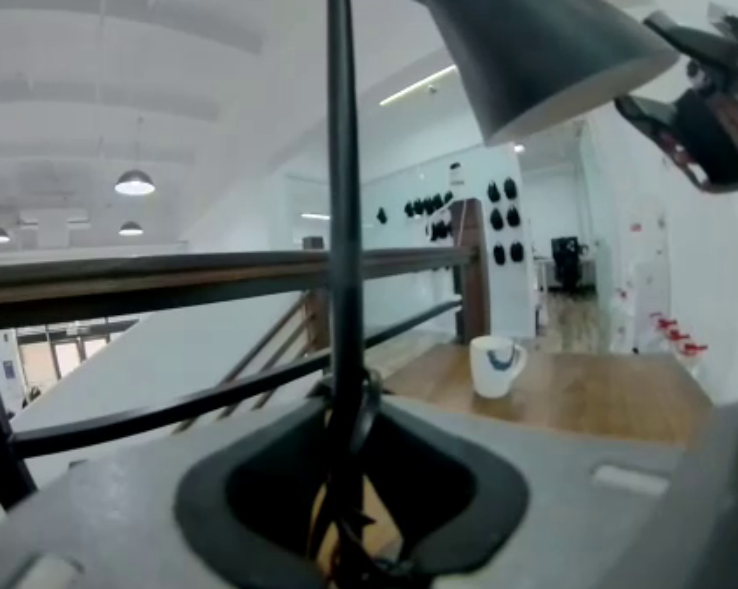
### Which one's further back, the spot at (459, 218) or the spot at (412, 143)?
The spot at (412, 143)

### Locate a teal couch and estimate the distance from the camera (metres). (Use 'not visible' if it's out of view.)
not visible

### What's the range from the camera to the white mug? Round it. (Use 'not visible' if it's out of view.)
About 0.5 metres

